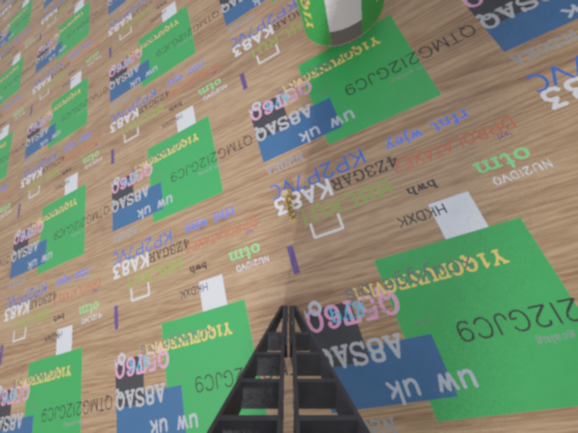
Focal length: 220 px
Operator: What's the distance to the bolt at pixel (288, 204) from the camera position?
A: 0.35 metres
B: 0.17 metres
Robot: B
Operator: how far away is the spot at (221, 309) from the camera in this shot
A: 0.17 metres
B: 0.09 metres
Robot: A
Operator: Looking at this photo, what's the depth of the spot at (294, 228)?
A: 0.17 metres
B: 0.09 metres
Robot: A
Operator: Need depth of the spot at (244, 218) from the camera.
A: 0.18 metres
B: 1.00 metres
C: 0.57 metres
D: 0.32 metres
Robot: A
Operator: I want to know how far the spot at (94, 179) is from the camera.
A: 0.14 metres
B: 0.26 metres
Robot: B
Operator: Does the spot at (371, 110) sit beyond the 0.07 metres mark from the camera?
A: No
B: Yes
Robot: B
